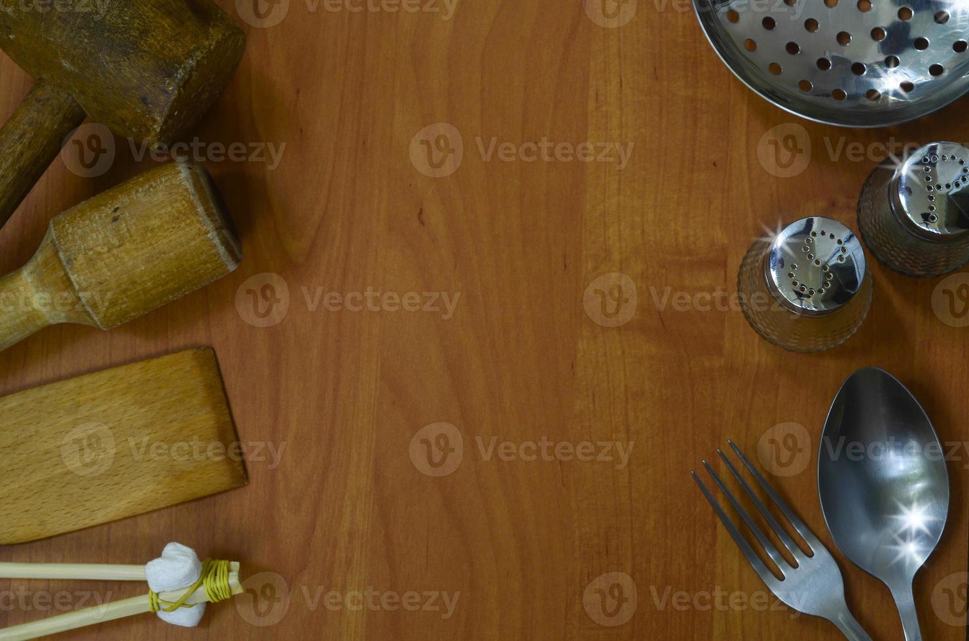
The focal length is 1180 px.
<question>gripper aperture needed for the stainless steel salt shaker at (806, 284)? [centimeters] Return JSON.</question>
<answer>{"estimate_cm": 4.3}</answer>
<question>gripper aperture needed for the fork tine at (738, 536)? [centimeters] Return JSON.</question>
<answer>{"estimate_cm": 0.3}</answer>
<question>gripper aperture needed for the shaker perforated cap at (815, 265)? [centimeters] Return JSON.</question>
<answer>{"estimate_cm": 3.2}</answer>
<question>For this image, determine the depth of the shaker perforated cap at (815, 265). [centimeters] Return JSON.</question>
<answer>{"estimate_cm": 36.7}</answer>
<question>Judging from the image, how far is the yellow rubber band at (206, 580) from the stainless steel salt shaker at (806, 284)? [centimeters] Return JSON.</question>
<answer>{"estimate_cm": 21.5}</answer>
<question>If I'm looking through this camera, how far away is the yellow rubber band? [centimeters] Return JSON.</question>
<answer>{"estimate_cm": 38.5}</answer>
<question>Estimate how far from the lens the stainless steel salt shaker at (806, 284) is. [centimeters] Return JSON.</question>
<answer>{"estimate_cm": 36.6}</answer>
